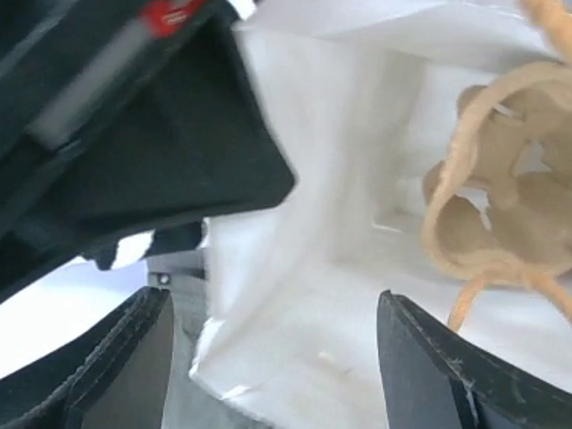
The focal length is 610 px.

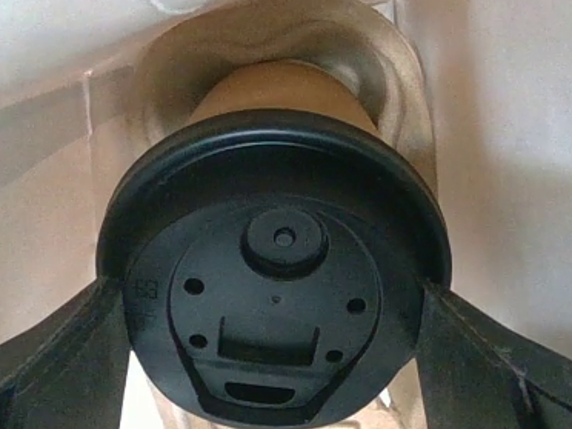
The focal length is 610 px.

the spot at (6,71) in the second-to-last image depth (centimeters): 9.8
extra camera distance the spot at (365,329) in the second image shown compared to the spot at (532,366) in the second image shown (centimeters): 5.5
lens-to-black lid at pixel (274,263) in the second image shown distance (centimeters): 14.5
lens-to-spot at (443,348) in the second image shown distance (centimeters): 12.5
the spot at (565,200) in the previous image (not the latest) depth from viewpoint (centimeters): 30.3
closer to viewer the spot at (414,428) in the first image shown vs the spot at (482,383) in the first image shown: spot at (482,383) in the first image shown
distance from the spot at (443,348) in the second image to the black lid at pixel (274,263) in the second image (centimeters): 4.4
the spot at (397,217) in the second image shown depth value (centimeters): 13.9
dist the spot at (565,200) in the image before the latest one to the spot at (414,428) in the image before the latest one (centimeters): 23.3
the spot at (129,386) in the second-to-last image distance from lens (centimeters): 10.5
